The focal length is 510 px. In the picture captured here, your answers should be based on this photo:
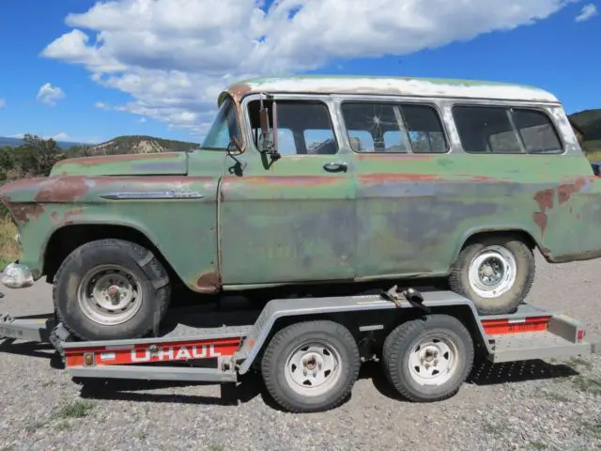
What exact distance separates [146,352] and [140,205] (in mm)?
1099

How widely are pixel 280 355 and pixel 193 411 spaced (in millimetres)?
831

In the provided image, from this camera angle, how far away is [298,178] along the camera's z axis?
12.9 feet

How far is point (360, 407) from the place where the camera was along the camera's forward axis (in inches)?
158

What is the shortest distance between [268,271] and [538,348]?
7.49 ft

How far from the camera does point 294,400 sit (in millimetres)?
3830

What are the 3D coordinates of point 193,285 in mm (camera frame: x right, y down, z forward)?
(-813, 455, 3908)

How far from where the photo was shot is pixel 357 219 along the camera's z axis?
397 cm

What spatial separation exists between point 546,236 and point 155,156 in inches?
133

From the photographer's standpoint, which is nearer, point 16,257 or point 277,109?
point 277,109

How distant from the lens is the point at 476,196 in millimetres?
4180

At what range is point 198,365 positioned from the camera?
13.8ft

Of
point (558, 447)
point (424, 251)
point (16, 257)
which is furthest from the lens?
point (16, 257)

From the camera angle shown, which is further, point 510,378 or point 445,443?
point 510,378

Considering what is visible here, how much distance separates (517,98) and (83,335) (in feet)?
13.6

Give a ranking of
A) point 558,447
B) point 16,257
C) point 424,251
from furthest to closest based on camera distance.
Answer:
1. point 16,257
2. point 424,251
3. point 558,447

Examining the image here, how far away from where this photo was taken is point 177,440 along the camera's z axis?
11.5 feet

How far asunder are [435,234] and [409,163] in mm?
626

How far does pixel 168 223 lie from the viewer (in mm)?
3797

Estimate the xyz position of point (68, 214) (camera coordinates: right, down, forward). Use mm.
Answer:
(-1699, -79, 3744)

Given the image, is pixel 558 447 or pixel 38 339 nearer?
pixel 558 447

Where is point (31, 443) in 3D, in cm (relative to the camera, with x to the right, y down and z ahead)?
(-181, 147, 346)

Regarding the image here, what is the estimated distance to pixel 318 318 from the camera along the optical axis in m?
3.89
